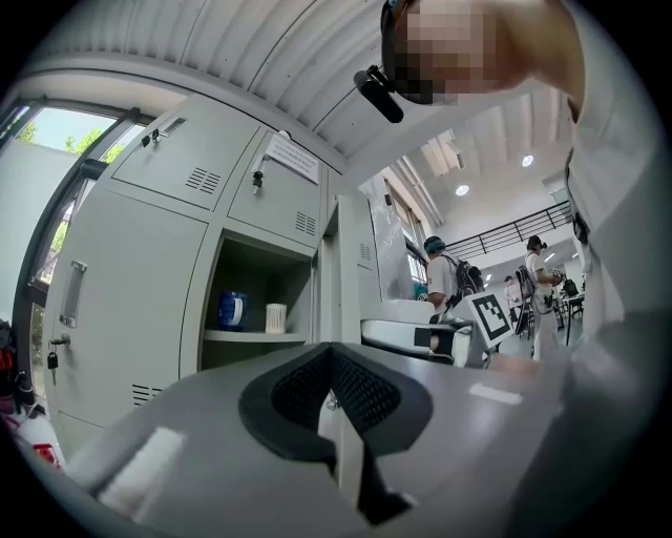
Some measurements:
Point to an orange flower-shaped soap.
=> I don't see an orange flower-shaped soap.
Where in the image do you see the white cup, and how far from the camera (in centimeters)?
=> (275, 318), 38.5cm
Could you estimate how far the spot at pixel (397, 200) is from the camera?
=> Roughly 458.2cm.
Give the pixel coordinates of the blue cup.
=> (232, 310)
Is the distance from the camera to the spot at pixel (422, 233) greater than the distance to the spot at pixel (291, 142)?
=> Yes
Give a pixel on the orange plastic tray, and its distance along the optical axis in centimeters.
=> I can't spot any orange plastic tray.
